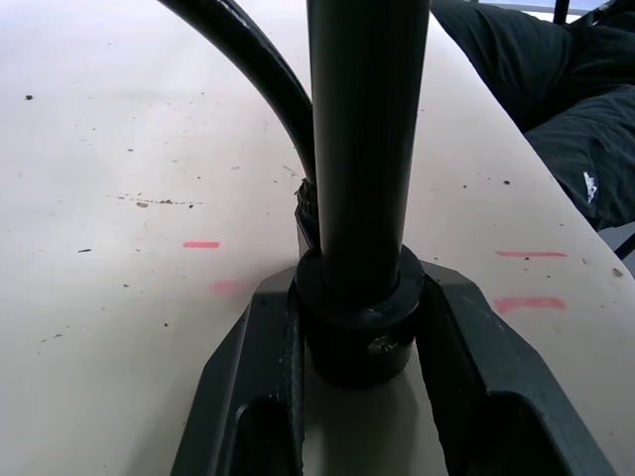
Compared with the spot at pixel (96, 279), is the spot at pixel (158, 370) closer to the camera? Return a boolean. True
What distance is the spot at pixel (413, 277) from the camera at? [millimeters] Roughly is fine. As far as I can tell, the spot at pixel (413, 277) is 80 millimeters from the camera.
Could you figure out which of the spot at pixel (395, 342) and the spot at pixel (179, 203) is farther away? Of the two, the spot at pixel (395, 342) and the spot at pixel (179, 203), the farther is the spot at pixel (179, 203).
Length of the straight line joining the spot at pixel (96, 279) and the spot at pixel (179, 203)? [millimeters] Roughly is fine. The real-world distance between the spot at pixel (96, 279) and the spot at pixel (179, 203) is approximately 38 millimeters.
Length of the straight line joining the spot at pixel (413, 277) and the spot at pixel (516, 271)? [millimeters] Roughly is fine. The distance separating the spot at pixel (413, 277) and the spot at pixel (516, 271) is roughly 61 millimeters.
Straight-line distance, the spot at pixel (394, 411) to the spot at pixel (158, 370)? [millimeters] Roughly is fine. The distance from the spot at pixel (394, 411) to the spot at pixel (158, 370) is 57 millimeters.
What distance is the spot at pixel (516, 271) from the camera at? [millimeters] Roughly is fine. The distance between the lens and the spot at pixel (516, 271) is 122 millimeters.
